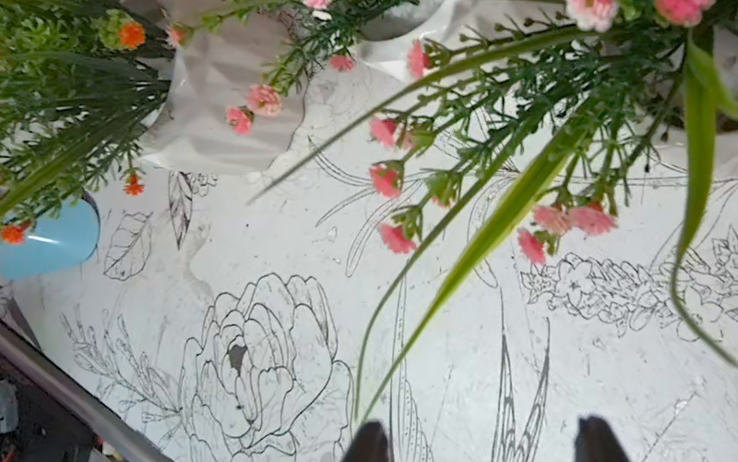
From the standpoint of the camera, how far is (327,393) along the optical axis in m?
0.360

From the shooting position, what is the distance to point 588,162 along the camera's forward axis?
0.464ft

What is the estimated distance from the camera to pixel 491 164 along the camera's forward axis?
0.158m

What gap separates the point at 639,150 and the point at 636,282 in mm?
121

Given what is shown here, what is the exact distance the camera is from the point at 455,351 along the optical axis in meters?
0.311

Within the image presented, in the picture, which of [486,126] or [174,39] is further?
[174,39]

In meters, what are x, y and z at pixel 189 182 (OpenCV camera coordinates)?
(-0.112, -0.033, 0.432)

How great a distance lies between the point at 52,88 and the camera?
0.275m

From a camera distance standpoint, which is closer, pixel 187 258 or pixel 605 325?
pixel 605 325

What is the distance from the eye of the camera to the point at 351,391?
351mm

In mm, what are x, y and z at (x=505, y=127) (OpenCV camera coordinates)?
(36, -25, 155)

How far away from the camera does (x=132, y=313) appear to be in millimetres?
464

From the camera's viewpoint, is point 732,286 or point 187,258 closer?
point 732,286

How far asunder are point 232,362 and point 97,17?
207 millimetres

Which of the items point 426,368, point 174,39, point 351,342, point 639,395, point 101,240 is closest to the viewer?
point 174,39

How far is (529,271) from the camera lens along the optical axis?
28.6 cm

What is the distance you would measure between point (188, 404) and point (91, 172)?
18.9 centimetres

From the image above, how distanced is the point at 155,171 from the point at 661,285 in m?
0.337

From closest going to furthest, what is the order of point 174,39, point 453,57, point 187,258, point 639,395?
1. point 453,57
2. point 174,39
3. point 639,395
4. point 187,258

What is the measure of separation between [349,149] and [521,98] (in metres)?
0.206

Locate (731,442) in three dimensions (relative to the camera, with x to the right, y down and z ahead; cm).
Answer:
(14.0, 7.5, 23.6)

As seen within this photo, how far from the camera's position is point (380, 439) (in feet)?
0.322

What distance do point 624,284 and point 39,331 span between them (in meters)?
0.441
